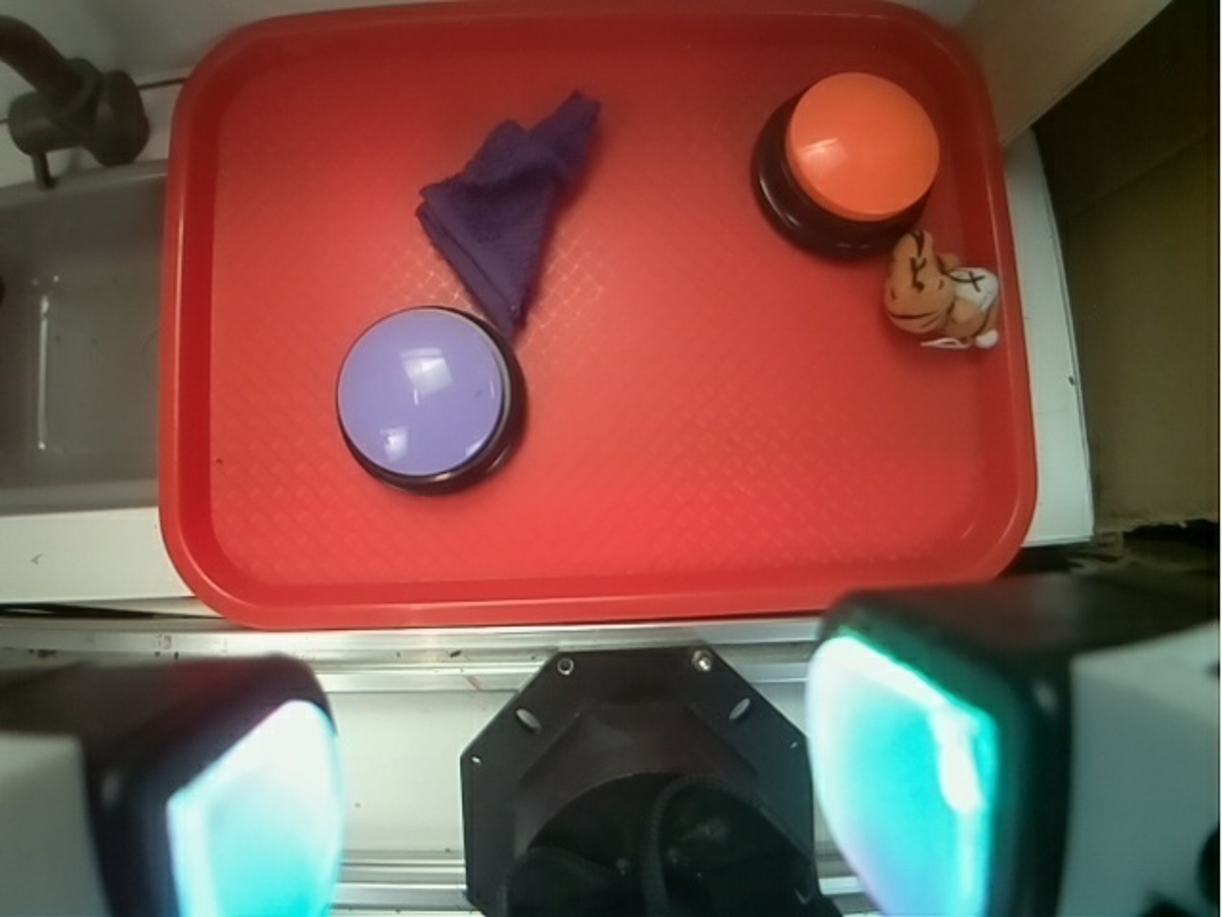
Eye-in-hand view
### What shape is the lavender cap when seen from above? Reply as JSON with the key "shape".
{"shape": "round"}

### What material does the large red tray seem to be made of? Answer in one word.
Plastic

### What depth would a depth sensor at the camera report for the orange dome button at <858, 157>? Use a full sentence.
The range from the camera to the orange dome button at <858, 157> is 274 mm.

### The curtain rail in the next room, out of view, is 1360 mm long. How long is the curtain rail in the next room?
The curtain rail in the next room is 1360 mm long.

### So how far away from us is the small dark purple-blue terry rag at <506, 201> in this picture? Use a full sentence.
Measured from the camera, the small dark purple-blue terry rag at <506, 201> is 286 mm away.

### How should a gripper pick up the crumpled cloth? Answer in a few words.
Pinch a raised fold and lift

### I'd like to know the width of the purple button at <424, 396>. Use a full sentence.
The purple button at <424, 396> measures 78 mm across.

